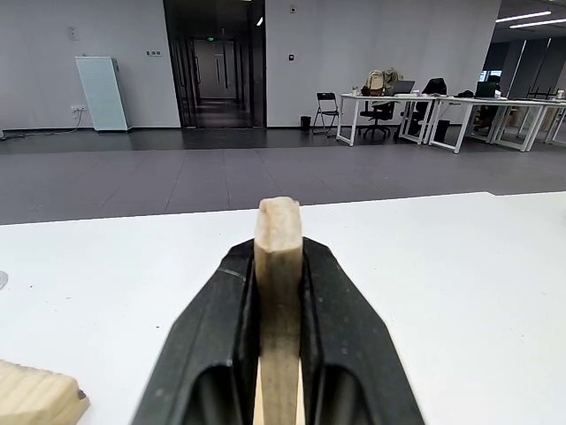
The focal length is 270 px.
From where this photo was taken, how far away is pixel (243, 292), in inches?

About 2.5 in from the camera.

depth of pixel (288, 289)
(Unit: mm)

Roughly 71 mm from the viewpoint.

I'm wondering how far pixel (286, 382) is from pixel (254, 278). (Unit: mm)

I'd say 39 mm.

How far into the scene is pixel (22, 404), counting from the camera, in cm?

I'd say 11.2 cm.

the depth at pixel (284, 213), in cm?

7.9 cm or so.

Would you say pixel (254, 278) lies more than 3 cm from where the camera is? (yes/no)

yes

